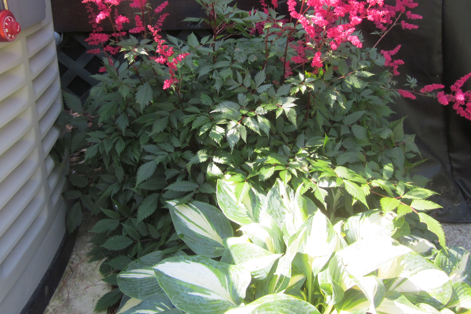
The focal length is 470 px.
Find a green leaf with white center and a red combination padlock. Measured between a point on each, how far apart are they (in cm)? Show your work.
Green leaf with white center: at (370, 254), depth ≈ 72.9 cm
Red combination padlock: at (2, 21), depth ≈ 69.9 cm
Gap in the image plane ≈ 66.3 cm
Depth gap = 72.9 - 69.9 = 3.0 cm
Distance = √(gap in the image plane² + depth gap²) = √(66.3² + 3.0²) = 66.4 cm
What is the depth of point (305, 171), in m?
0.874
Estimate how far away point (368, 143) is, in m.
0.943
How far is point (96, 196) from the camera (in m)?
1.002
